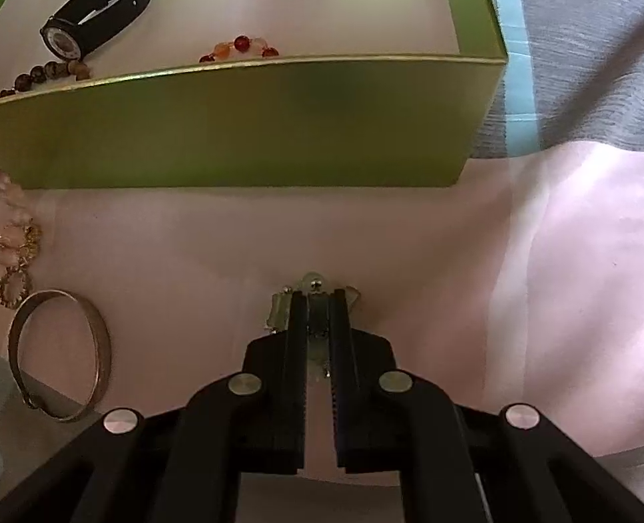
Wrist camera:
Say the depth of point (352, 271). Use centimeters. 14.9 cm
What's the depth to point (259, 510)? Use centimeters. 13.1 cm
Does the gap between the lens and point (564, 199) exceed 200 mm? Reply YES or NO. NO
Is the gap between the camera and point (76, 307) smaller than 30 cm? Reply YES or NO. YES
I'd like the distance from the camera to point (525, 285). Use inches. 5.6 in
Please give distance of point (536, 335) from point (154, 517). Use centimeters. 13.6 cm
